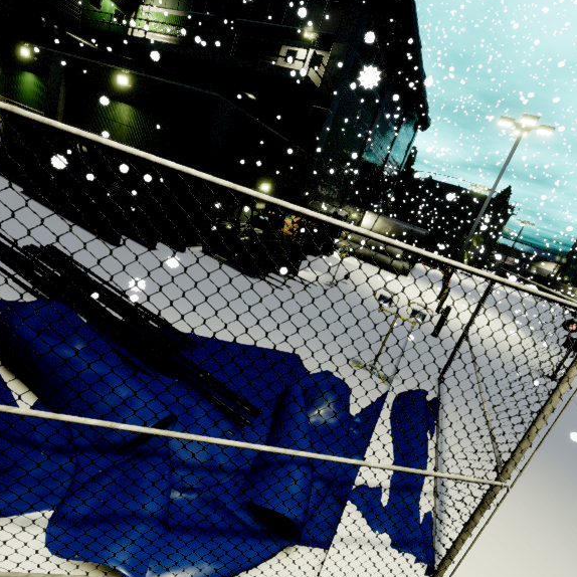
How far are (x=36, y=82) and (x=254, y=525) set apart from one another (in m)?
19.1

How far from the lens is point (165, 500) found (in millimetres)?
3010

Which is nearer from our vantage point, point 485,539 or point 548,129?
point 485,539

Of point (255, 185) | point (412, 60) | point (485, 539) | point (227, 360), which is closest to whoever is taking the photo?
point (485, 539)

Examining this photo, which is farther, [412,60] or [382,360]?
[412,60]

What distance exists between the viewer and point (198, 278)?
9.13m

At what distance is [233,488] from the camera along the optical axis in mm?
3539

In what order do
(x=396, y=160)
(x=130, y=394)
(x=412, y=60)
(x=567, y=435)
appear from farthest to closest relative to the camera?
(x=396, y=160), (x=412, y=60), (x=567, y=435), (x=130, y=394)

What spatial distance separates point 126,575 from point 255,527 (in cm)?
116

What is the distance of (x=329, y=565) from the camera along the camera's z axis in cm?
308

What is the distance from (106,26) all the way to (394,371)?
87.7 feet

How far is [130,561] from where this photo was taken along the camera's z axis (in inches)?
99.5

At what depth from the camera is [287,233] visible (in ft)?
49.9

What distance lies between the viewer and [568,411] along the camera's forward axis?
8.94 m

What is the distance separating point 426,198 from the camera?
53842 millimetres

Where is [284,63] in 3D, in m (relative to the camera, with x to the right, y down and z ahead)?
(-0.18, -12.27, 17.09)

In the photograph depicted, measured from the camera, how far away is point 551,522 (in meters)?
4.64

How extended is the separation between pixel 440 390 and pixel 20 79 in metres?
21.0

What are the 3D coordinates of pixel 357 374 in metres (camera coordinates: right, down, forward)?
(1.51, 1.86, 7.07)

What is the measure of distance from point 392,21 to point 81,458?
24958 mm

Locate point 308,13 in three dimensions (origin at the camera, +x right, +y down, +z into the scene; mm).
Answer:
(1046, -14487, 16382)

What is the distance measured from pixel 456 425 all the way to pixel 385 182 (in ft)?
106
